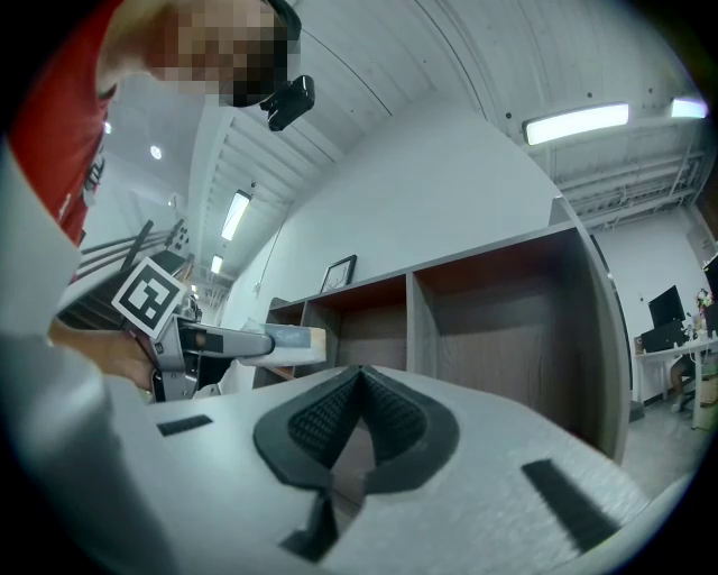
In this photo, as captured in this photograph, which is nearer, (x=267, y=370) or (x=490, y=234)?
(x=490, y=234)

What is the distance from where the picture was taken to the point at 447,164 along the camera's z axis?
0.48m

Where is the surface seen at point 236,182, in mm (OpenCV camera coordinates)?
(-1636, -1332, 1747)

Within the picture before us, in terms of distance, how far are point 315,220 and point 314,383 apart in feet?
3.81

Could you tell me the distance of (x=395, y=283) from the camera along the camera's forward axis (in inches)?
12.47

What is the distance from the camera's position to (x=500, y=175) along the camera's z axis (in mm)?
333

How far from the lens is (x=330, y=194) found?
1129 mm

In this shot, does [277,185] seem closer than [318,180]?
No

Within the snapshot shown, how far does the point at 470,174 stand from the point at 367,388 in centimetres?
59.4

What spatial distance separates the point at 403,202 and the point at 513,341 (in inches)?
20.60

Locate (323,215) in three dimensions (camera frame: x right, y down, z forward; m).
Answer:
(-0.237, -0.443, 1.043)

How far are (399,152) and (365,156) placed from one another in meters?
0.39

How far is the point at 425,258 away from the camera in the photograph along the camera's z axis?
0.41 metres

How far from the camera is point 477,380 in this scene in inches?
9.29

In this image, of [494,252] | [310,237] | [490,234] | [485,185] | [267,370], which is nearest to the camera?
[494,252]

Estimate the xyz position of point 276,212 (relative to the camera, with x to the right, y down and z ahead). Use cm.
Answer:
(-125.0, -105.6, 228.1)

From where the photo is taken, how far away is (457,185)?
0.42 m

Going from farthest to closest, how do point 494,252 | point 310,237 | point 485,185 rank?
point 310,237 > point 485,185 > point 494,252

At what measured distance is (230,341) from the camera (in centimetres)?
16.0

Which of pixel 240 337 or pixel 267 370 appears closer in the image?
pixel 240 337

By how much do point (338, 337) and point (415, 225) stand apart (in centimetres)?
41.4

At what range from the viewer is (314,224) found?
1.09 m

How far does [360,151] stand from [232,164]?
1639 mm
